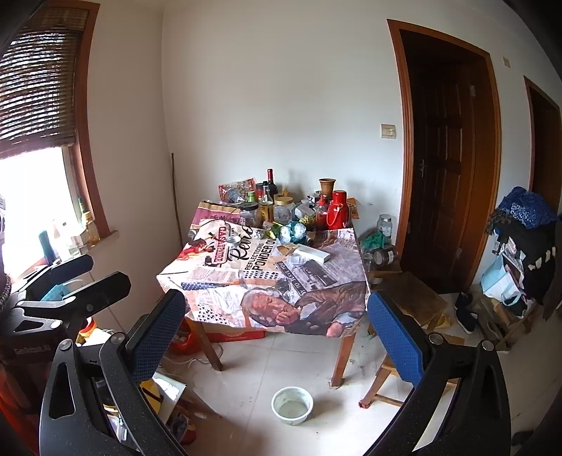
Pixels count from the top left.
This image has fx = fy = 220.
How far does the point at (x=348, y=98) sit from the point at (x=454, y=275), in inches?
about 69.3in
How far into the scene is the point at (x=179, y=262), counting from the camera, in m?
about 0.857m
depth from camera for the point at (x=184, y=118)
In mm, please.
about 1233mm
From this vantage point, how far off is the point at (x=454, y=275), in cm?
about 146.4cm
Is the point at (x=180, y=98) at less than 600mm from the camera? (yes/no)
no
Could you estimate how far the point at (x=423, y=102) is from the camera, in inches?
about 58.4in
